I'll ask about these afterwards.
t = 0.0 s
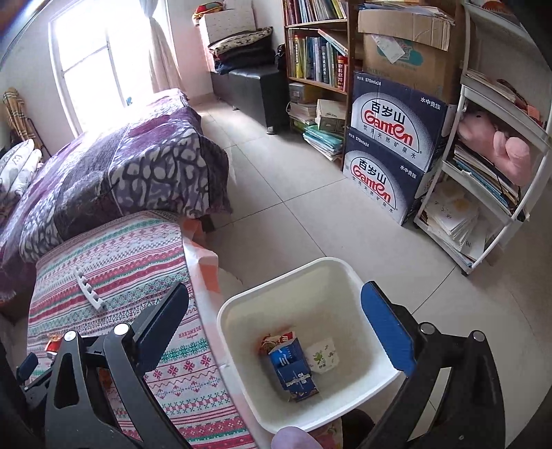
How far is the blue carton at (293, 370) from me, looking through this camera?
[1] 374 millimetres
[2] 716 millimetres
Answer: [1]
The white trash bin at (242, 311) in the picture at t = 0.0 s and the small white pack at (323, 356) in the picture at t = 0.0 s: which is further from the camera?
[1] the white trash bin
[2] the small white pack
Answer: [2]
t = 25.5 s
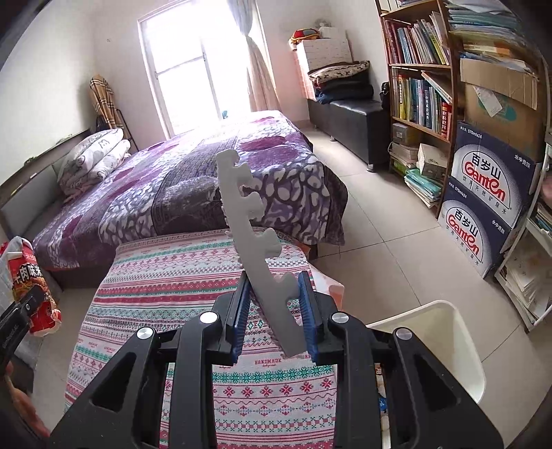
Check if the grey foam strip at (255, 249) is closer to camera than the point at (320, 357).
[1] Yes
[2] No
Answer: [2]
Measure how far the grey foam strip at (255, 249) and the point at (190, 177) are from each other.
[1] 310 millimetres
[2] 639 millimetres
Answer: [2]
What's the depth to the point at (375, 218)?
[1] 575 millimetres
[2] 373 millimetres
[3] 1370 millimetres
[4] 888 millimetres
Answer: [4]
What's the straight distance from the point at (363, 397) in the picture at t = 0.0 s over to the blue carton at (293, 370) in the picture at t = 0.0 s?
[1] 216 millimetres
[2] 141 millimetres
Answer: [1]
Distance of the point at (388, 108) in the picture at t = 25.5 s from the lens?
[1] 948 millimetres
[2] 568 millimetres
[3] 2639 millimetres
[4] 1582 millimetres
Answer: [1]
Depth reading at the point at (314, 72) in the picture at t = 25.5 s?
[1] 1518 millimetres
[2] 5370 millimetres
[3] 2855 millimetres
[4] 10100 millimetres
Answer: [1]
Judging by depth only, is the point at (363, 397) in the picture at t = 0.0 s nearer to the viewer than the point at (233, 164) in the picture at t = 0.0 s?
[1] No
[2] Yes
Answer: [2]
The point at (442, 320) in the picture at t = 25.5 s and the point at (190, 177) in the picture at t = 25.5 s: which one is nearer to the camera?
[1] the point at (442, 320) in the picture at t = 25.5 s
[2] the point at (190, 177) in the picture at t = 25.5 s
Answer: [1]
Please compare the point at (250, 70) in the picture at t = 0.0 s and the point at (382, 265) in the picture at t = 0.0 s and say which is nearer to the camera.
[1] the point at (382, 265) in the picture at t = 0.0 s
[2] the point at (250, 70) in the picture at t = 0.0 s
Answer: [1]
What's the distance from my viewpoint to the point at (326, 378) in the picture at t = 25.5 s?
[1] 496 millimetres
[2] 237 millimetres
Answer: [2]
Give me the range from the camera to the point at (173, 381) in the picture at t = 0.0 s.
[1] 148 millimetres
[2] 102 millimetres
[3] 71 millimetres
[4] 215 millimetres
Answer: [4]
